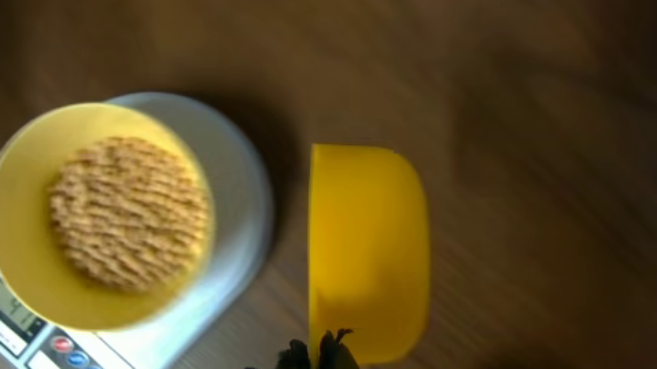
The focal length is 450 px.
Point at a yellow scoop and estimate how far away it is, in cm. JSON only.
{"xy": [368, 210], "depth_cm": 12.1}
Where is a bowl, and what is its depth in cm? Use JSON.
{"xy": [78, 305], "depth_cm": 24.7}
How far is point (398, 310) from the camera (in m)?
0.119
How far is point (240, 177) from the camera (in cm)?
26.9
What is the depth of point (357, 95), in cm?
30.3
